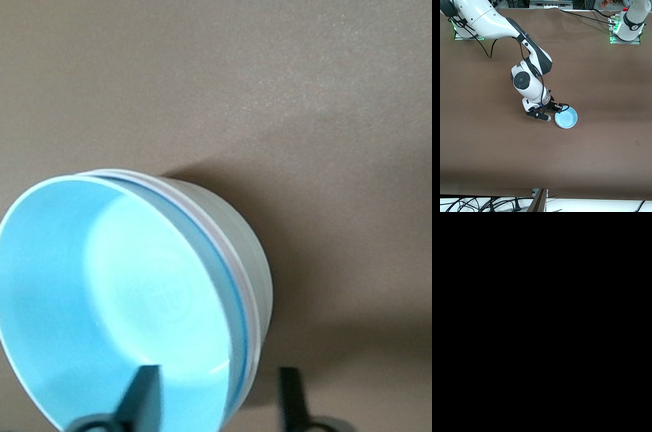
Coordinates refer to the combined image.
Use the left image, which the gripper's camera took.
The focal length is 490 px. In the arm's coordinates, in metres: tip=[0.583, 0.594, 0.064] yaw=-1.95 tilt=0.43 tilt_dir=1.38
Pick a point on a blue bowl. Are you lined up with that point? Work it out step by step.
Blue bowl: at (99, 306)
Spot straight below the gripper: (230, 383)
Offset right in the image ≈ -0.091 m
Offset up in the image ≈ 0.001 m
Image right, in the arm's axes = (cos(yaw), sin(yaw)) = (cos(-1.95), sin(-1.95)) = (-0.370, -0.929)
Image up, in the arm's axes = (-sin(yaw), cos(yaw)) = (0.929, -0.370)
Move = offset right · image right + offset up · image up = -0.091 · (-0.370, -0.929) + 0.001 · (0.929, -0.370) = (0.035, 0.084) m
Target = tip + move = (0.583, 0.594) + (0.035, 0.084) = (0.618, 0.678) m
Length of the move = √(0.035² + 0.084²) = 0.091 m
Lined up (within 0.02 m)? 0.091 ≥ 0.02, so no
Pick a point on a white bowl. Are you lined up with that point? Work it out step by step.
White bowl: at (239, 246)
Spot straight below the gripper: (230, 383)
Offset right in the image ≈ -0.008 m
Offset up in the image ≈ 0.043 m
Image right, in the arm's axes = (cos(yaw), sin(yaw)) = (cos(-1.95), sin(-1.95)) = (-0.370, -0.929)
Image up, in the arm's axes = (-sin(yaw), cos(yaw)) = (0.929, -0.370)
Move = offset right · image right + offset up · image up = -0.008 · (-0.370, -0.929) + 0.043 · (0.929, -0.370) = (0.043, -0.008) m
Target = tip + move = (0.583, 0.594) + (0.043, -0.008) = (0.626, 0.586) m
Length of the move = √(0.043² + (-0.008)²) = 0.044 m
Lined up (within 0.02 m)? 0.044 ≥ 0.02, so no
